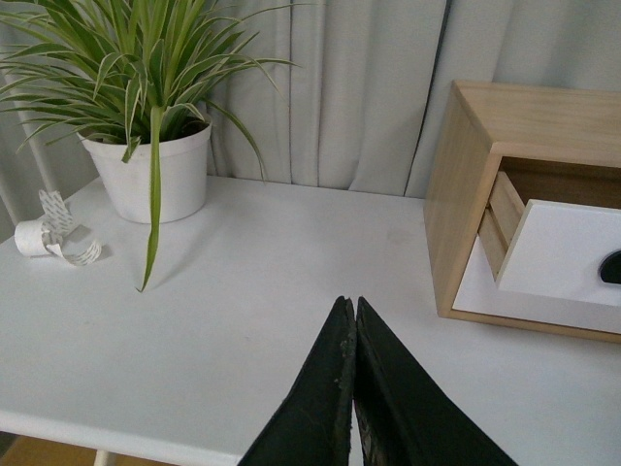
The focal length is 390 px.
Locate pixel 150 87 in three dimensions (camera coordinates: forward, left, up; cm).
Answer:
(45.9, 19.0, 18.0)

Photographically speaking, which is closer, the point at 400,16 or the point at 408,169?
the point at 400,16

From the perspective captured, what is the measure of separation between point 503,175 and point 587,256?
9.9 centimetres

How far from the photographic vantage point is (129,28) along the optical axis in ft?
1.55

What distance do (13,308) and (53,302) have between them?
0.133 ft

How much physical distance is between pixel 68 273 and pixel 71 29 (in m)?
0.28

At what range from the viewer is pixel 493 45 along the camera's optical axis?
51.2cm

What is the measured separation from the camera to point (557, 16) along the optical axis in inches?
19.57

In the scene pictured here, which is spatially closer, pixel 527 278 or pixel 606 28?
pixel 527 278

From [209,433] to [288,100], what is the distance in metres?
0.47

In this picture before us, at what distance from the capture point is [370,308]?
0.302ft

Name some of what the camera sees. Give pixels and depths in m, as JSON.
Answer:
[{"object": "drawer", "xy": [569, 251], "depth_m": 0.273}]

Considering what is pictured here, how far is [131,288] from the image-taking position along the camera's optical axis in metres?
0.46

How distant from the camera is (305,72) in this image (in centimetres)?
57.1

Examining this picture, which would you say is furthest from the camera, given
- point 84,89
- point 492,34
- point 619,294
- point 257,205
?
point 257,205

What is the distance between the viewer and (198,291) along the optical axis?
18.25 inches

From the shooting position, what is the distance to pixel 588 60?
520mm

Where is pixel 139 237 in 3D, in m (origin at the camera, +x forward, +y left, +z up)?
(0.547, 0.243, 0.002)
